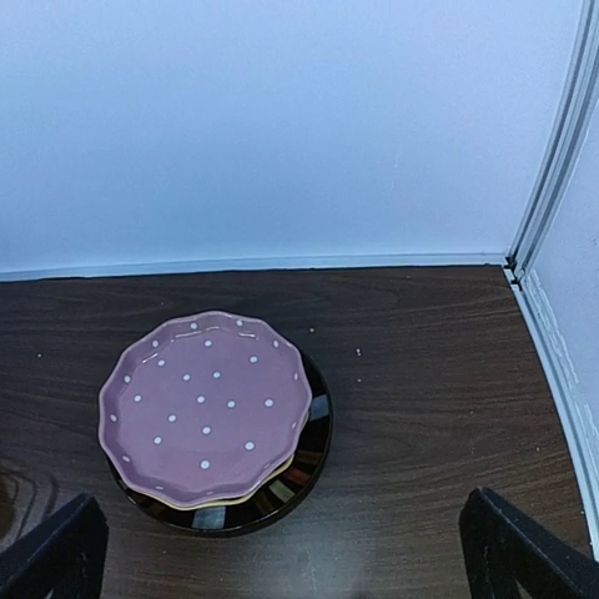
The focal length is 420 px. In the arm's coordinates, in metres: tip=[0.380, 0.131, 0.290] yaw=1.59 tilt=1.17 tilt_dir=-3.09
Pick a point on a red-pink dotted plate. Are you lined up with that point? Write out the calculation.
Red-pink dotted plate: at (206, 398)
Going straight down, the gripper lands at: (310, 590)
Gap right in the picture ≈ -0.086 m
Gap up in the picture ≈ 0.167 m
Picture right, in the arm's axes = (cos(yaw), sin(yaw)) = (cos(1.59), sin(1.59)) = (-0.019, 1.000)
Picture up, in the arm's axes = (-sin(yaw), cos(yaw)) = (-1.000, -0.019)
Move = gap right × picture right + gap up × picture up = -0.086 × (-0.019, 1.000) + 0.167 × (-1.000, -0.019) = (-0.165, -0.089) m
Goal = tip + move = (0.380, 0.131) + (-0.165, -0.089) = (0.215, 0.042) m
Distance to move = √((-0.165)² + (-0.089)²) = 0.187 m
Lined up (within 0.02 m)? 0.187 ≥ 0.02, so no
